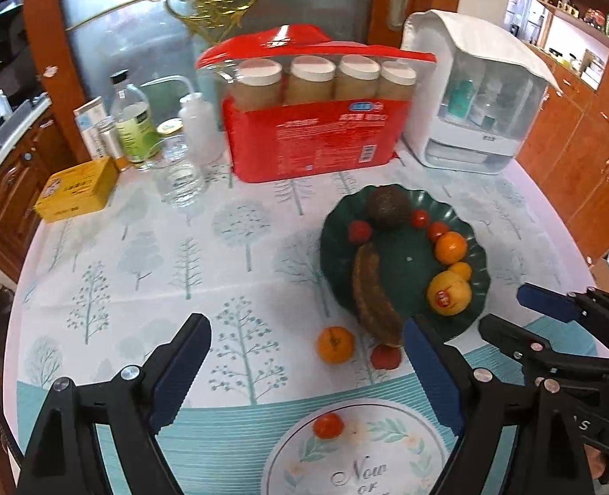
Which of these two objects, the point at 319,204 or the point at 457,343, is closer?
the point at 457,343

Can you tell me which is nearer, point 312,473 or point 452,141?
point 312,473

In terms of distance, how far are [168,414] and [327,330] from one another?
0.712ft

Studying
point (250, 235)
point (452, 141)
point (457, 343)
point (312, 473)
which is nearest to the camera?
point (312, 473)

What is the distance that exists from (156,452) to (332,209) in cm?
38.2

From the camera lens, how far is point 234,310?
30.8 cm

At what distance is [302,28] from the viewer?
25.8cm

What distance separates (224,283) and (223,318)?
47mm

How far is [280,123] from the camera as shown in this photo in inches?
12.84

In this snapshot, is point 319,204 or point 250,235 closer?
point 250,235

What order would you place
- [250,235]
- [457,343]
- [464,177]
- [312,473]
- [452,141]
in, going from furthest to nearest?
[464,177], [452,141], [250,235], [457,343], [312,473]

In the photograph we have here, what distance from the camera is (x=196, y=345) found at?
9.8 cm

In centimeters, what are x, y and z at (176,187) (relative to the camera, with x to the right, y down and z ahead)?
(-19.8, -9.2, 38.3)

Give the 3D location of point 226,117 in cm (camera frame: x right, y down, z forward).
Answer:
(-10.2, -17.0, 31.8)

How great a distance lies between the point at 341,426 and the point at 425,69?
1.667ft

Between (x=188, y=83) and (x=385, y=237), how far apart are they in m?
0.384

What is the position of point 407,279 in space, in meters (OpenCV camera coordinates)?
(0.132, 0.041, 0.332)

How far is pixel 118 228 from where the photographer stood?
36.9cm

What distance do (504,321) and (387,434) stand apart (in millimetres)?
186

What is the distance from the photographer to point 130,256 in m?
0.342

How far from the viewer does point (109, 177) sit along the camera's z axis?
40.9 centimetres

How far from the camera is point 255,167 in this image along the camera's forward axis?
15.42 inches

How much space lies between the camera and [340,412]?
0.247 m
